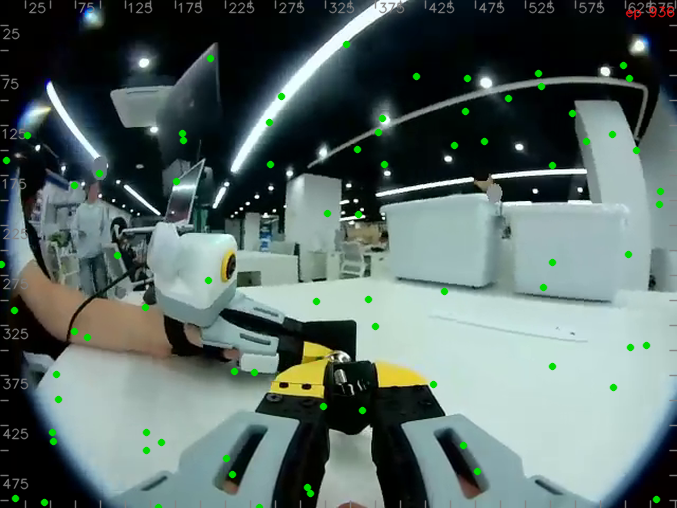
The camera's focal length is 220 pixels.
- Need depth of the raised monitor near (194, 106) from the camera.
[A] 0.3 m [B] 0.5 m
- B
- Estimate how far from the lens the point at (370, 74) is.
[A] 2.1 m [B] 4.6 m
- A
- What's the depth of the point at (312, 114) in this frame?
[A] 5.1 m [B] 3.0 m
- B
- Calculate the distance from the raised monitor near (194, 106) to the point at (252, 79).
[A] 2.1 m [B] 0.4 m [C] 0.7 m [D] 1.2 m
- A
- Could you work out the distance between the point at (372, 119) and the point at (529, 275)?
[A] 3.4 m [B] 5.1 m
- A
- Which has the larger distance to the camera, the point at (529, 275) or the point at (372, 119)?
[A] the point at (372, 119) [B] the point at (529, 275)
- A
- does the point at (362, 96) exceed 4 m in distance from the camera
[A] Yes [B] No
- B
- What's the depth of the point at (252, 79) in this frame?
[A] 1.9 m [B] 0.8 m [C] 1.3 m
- A
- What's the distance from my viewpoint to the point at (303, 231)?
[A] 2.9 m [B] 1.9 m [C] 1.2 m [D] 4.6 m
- D
